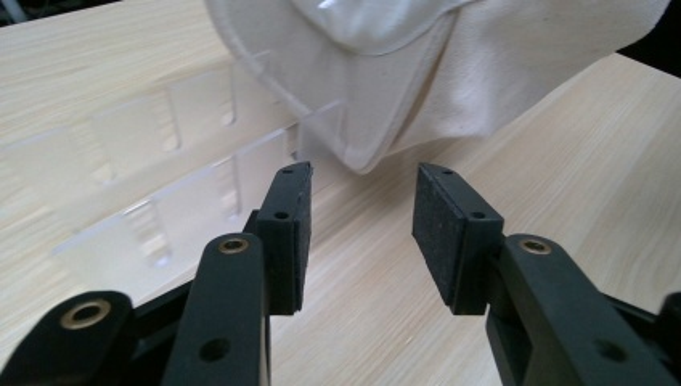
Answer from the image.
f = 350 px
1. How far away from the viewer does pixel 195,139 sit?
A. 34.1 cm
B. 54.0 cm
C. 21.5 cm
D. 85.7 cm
C.
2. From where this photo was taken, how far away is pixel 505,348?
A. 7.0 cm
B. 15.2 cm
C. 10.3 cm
A.
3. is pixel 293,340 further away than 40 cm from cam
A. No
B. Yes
A.
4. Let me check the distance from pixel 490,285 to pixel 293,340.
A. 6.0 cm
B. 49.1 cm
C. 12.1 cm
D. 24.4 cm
C.
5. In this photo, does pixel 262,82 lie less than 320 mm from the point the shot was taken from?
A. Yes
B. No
A.
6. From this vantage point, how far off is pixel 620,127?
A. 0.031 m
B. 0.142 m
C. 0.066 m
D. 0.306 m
D.
